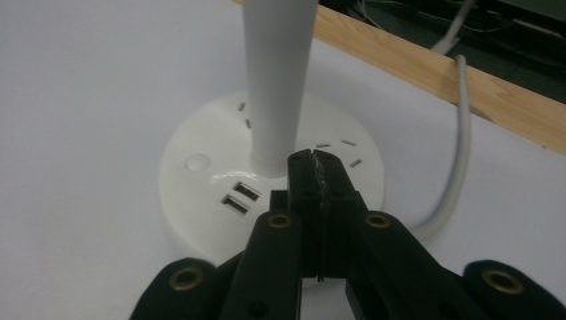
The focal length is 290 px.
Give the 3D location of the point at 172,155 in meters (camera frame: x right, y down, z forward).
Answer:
(-0.056, -0.002, 0.149)

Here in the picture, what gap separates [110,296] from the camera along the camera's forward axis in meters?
0.135

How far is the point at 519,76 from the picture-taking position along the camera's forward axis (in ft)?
5.144

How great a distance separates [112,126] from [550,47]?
230.1 centimetres

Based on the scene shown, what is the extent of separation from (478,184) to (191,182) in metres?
0.175

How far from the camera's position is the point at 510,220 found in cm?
17.0

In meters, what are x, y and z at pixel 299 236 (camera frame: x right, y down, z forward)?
(0.004, 0.018, 0.067)

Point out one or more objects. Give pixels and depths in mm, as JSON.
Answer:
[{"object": "tapered stem", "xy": [275, 80], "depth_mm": 101}, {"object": "small round button", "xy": [198, 162], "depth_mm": 147}]

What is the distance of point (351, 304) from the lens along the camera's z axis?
74 millimetres

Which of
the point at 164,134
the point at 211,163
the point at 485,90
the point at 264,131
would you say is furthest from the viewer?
the point at 485,90

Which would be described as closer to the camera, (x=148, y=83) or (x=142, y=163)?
(x=142, y=163)

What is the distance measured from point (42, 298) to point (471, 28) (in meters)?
2.188

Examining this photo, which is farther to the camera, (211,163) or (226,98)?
(226,98)

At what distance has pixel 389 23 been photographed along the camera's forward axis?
179.2 cm

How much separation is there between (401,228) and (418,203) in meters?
0.117

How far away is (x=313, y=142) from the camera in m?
0.158

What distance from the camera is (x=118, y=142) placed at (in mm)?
189

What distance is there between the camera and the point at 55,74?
0.743 feet
